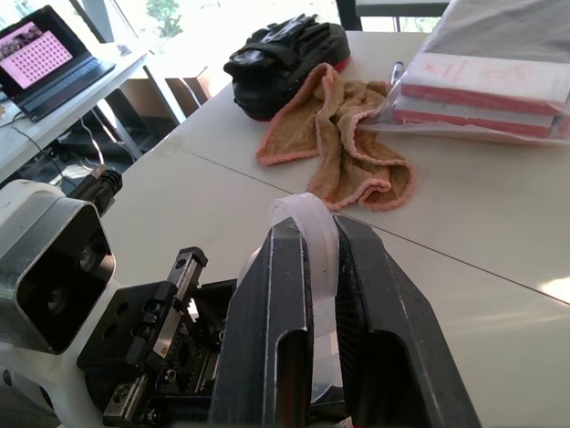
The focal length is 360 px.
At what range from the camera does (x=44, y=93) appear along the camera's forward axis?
124.5 centimetres

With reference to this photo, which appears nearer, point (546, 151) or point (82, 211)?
point (82, 211)

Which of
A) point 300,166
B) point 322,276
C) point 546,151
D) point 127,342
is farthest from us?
point 300,166

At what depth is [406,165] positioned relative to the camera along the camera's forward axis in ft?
1.348

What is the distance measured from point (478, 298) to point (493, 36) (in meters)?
0.322

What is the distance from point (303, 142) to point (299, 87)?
0.394 ft

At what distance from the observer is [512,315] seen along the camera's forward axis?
11.21 inches

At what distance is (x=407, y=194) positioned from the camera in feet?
1.291

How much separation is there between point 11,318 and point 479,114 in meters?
0.427

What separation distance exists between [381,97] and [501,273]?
28.7cm

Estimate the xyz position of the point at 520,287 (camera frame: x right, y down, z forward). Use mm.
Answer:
(194, 61, 296)

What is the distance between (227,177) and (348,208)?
0.200m

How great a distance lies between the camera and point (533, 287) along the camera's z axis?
293 millimetres

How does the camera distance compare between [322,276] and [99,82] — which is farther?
[99,82]

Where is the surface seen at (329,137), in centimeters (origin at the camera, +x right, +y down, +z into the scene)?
(5.9, -10.1, 47.4)

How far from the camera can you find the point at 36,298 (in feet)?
0.333

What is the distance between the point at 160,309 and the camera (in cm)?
13.8

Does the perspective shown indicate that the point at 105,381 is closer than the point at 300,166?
Yes

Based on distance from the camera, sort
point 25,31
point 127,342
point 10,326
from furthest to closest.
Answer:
point 25,31, point 127,342, point 10,326

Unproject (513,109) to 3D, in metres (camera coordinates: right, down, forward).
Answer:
(0.232, -0.107, 0.365)

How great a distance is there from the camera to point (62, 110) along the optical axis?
113.7cm

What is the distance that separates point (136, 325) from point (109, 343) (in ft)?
0.036

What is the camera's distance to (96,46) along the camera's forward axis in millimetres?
1443
